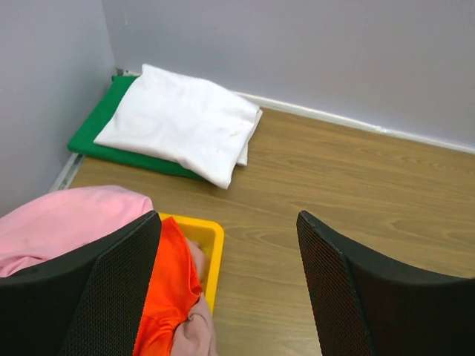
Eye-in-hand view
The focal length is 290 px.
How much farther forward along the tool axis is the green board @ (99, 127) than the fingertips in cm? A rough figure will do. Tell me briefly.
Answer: Looks like 31 centimeters.
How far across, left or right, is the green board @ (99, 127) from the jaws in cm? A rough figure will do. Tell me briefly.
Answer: Looks like 24 centimeters left.
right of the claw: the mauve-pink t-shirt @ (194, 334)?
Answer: No
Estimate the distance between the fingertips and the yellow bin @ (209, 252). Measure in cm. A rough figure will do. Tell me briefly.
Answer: Looks like 26 centimeters.
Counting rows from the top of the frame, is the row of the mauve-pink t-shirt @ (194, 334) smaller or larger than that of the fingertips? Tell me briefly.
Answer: The row number is larger for the mauve-pink t-shirt @ (194, 334).
